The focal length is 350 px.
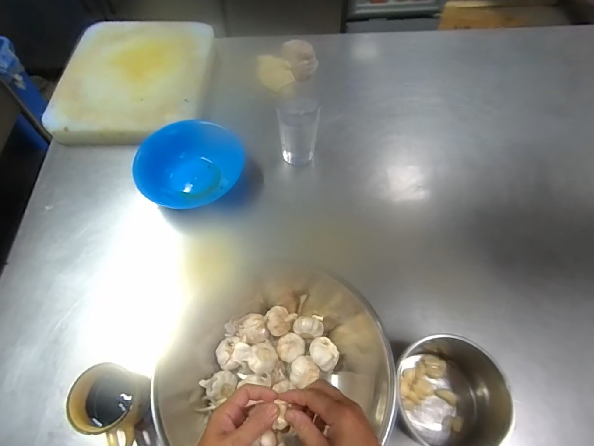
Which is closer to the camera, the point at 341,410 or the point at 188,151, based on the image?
the point at 341,410

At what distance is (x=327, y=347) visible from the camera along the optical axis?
56.7cm

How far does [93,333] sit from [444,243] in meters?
0.680

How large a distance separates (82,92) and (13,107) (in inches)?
29.69

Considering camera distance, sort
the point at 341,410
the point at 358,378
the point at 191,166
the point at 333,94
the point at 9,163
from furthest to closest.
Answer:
the point at 9,163 → the point at 333,94 → the point at 191,166 → the point at 358,378 → the point at 341,410

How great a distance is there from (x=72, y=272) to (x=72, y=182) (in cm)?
20.2

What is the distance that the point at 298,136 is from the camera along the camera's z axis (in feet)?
2.348

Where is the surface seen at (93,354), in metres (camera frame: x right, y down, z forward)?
(-0.354, 0.228, 0.613)

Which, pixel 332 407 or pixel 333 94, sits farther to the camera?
pixel 333 94

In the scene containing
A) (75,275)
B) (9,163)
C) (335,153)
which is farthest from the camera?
(9,163)

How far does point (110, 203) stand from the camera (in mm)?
763

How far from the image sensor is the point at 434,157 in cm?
82.7

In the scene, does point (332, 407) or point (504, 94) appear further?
point (504, 94)

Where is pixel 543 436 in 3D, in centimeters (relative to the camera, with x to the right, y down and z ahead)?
(40.2, 34.7, 57.2)

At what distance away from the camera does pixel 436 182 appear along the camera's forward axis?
785 mm

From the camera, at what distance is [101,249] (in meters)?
0.719

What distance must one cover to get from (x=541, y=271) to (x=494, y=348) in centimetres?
17.9

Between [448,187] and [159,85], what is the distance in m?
0.724

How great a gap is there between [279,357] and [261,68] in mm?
706

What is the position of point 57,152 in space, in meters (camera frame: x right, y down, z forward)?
(-0.529, -0.155, 0.779)

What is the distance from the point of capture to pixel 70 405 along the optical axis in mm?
478

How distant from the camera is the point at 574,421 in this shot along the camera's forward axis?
1.899 ft

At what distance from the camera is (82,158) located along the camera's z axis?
77.6 centimetres
